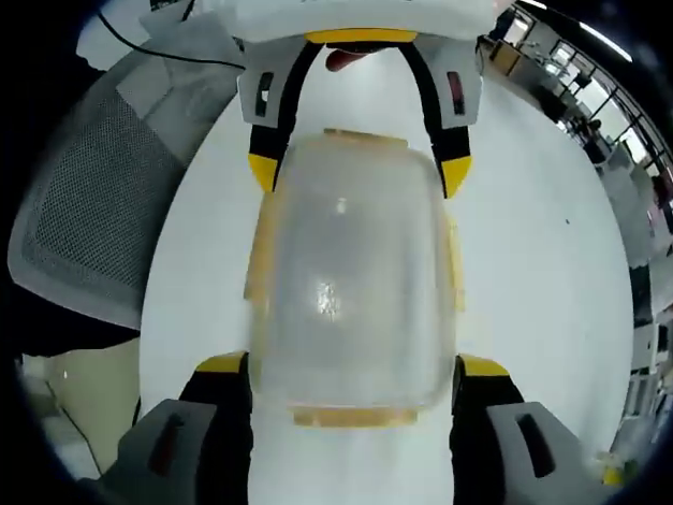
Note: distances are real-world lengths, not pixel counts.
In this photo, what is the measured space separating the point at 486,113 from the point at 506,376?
47.1 centimetres

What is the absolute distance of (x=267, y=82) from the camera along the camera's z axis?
0.086 metres

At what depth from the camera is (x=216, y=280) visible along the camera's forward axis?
0.175m

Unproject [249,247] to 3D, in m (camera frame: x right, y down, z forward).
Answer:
(-0.075, -0.004, 0.187)

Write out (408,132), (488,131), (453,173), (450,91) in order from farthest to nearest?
(488,131)
(408,132)
(453,173)
(450,91)

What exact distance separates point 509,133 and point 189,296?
55.1 cm

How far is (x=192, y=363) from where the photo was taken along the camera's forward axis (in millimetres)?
149

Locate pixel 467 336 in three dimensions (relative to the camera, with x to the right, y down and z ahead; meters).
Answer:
(0.119, 0.077, 0.172)

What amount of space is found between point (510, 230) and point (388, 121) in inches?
8.14

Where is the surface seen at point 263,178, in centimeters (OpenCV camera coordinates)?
(-4.9, -4.9, 14.1)

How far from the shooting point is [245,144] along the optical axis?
0.229 m

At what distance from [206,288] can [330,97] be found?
28.8cm

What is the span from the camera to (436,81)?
0.076 m

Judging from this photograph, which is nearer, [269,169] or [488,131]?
[269,169]

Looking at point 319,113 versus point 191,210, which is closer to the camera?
point 191,210

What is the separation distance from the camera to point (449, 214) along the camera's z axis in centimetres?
21.4

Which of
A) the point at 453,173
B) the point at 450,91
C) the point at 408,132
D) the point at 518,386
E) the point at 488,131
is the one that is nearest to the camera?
the point at 450,91

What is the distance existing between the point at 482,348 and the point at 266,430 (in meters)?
0.205

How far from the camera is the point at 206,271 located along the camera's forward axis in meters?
0.177

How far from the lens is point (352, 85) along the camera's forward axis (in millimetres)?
287

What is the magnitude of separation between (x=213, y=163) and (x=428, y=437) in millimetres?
353

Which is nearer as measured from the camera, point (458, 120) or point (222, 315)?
point (458, 120)

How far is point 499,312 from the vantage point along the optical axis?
18.2cm
